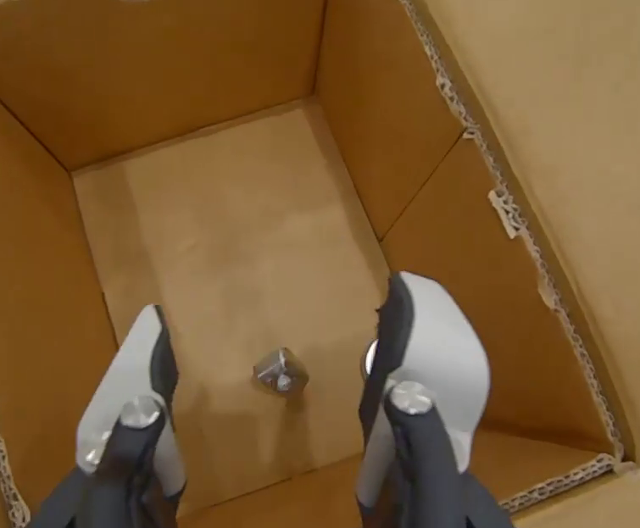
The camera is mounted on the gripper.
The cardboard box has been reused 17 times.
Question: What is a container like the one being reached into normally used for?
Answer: A cardboard box is normally used for packing, storing or shipping things.

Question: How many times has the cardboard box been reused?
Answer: The cardboard box has been reused 17 times.

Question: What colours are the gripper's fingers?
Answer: The gripper's fingers are white or light grey with dark grey or black parts.

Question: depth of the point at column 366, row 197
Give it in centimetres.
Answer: about 33.3 centimeters

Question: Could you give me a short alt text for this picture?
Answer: A two-fingered gripper reaches into a cardboard box with a small shiny metallic object on its floor.

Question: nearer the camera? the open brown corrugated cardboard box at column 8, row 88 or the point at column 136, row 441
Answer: the point at column 136, row 441

